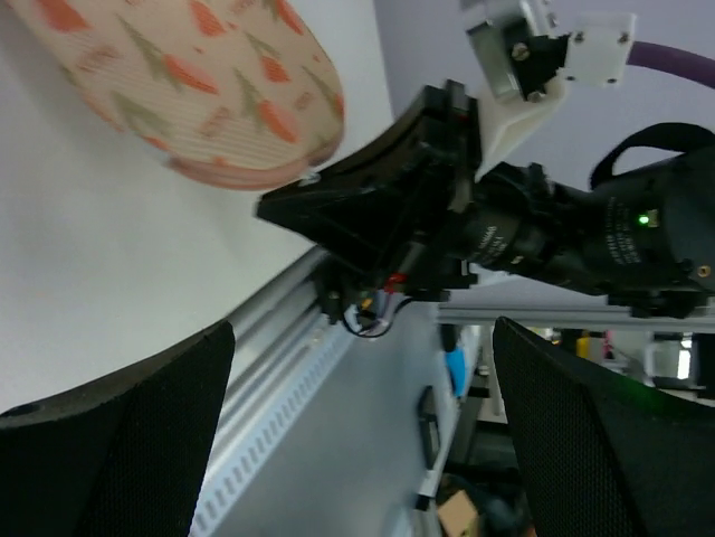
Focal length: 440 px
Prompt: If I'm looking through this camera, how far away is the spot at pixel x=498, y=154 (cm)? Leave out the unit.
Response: 18.4

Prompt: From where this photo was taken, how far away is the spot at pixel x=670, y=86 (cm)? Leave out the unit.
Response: 59.6

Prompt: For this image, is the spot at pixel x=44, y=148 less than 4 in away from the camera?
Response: No.

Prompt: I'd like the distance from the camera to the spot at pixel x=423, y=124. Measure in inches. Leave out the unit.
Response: 7.8

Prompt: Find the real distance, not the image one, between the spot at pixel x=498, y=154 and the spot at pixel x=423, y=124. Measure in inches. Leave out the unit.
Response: 1.5

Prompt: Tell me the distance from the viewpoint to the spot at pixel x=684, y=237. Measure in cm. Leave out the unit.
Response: 16.2

